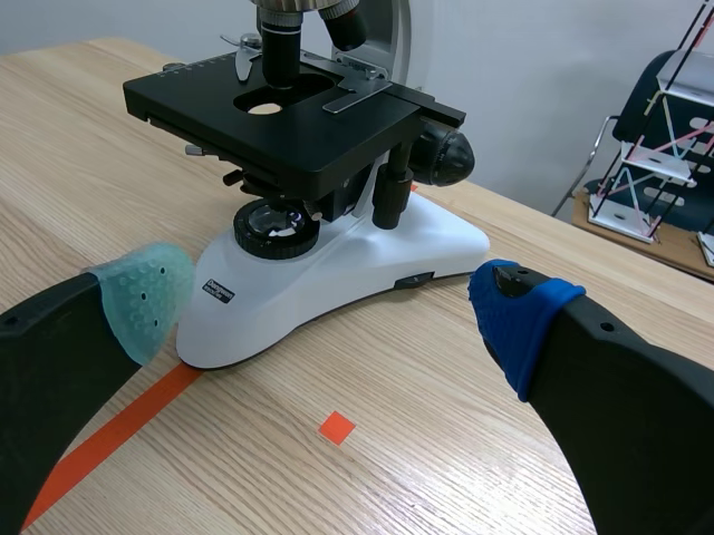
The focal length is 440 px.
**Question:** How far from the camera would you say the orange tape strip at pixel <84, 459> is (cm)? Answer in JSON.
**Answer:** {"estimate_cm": 26.9}

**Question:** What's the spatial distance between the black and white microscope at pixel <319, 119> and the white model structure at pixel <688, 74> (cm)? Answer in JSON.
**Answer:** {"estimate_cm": 114.4}

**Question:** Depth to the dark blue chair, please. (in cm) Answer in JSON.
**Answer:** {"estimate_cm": 120.5}

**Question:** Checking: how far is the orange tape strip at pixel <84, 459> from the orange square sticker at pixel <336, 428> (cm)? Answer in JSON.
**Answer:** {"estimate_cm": 16.1}

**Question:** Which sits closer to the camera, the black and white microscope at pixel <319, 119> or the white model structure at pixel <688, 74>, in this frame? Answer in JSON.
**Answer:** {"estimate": "black and white microscope"}

